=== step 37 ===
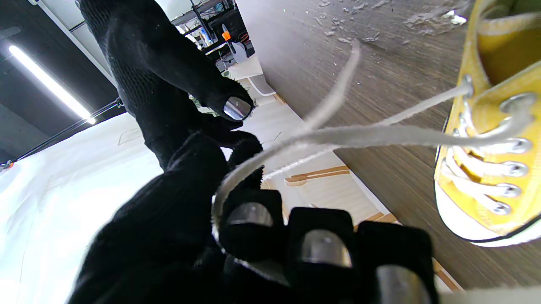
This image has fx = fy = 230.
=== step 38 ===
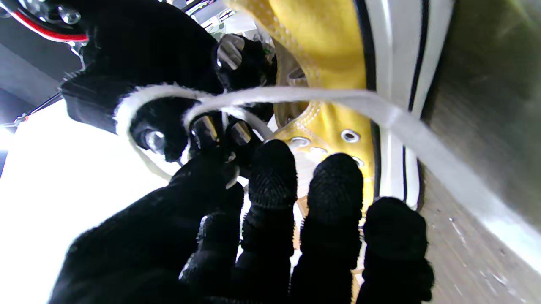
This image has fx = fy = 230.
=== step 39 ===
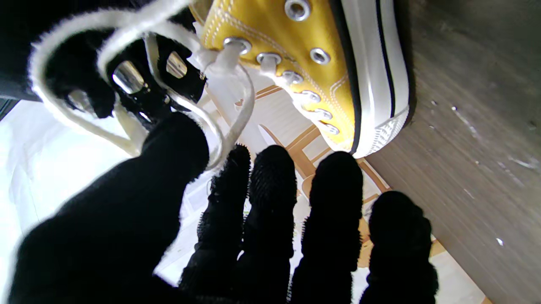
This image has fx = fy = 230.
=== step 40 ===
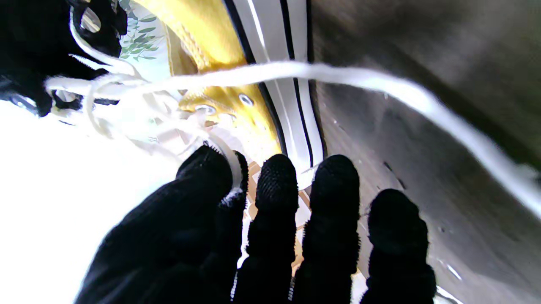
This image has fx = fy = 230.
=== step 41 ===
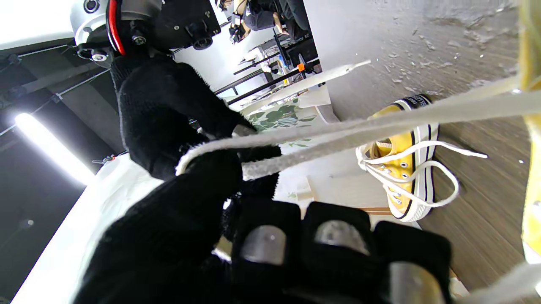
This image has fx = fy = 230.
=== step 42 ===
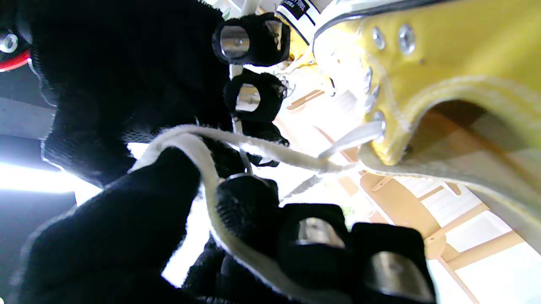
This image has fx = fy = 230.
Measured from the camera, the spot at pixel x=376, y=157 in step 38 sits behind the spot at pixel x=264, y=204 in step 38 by 0.030 meters.
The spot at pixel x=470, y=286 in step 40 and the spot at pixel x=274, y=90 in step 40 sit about 0.123 meters from each other.
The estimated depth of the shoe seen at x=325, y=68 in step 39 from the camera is 0.097 meters.
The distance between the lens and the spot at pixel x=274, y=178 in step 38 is 0.085 meters.
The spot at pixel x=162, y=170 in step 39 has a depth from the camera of 0.068 meters.
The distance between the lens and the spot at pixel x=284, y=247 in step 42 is 0.067 meters.
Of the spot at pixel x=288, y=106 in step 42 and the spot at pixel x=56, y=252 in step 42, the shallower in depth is the spot at pixel x=56, y=252 in step 42.
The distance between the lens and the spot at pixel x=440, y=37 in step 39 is 0.084 meters.
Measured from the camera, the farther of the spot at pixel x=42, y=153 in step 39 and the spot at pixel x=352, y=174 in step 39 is the spot at pixel x=42, y=153 in step 39.
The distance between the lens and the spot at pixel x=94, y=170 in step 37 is 0.687 meters.
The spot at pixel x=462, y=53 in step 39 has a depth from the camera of 0.080 meters.
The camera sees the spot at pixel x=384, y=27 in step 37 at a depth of 0.236 meters.
